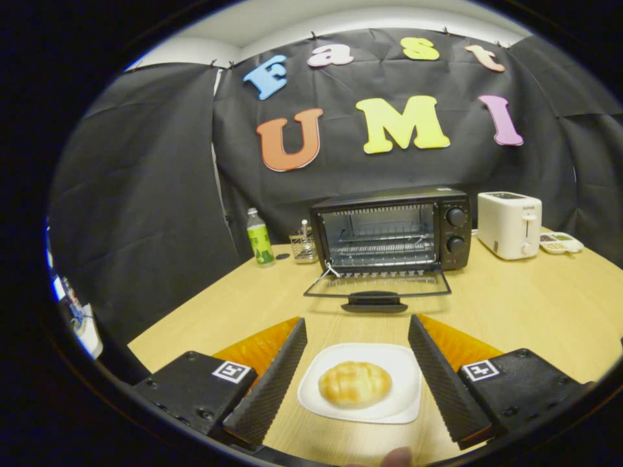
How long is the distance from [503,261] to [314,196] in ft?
2.24

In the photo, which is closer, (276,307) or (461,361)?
(461,361)

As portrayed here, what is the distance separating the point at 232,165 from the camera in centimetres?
91.5

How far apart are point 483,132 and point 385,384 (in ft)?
3.11

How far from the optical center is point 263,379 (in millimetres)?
69

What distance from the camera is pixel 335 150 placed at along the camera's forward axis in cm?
76.8

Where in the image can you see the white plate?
(402,400)

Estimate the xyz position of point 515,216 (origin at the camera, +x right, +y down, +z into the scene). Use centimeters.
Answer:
(41.5, -4.8, 28.7)

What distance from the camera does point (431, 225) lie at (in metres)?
0.36

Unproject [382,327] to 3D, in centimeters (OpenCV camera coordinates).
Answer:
(10.0, 16.4, 27.7)

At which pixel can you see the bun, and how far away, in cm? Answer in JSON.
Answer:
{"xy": [354, 383], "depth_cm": 16.3}

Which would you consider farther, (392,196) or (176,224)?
(176,224)

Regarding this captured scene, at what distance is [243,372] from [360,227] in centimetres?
57.2

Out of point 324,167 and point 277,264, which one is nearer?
point 277,264

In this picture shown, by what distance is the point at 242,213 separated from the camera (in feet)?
3.23

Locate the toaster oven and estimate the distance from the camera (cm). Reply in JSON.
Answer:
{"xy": [392, 229], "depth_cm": 57.3}

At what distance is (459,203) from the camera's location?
1.022 feet

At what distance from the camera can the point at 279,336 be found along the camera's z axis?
11.3 cm

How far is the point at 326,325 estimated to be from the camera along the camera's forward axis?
320mm

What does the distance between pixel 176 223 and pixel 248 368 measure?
89.8cm
